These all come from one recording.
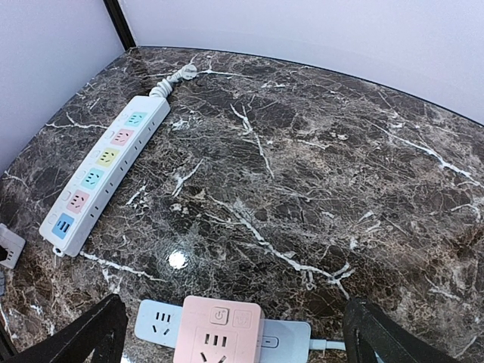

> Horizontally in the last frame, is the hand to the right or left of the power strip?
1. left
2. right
2
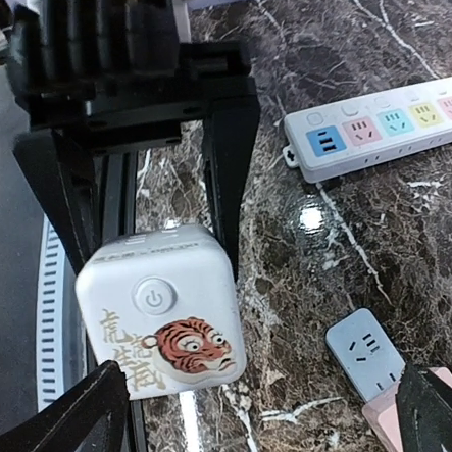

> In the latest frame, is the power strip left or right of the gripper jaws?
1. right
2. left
1
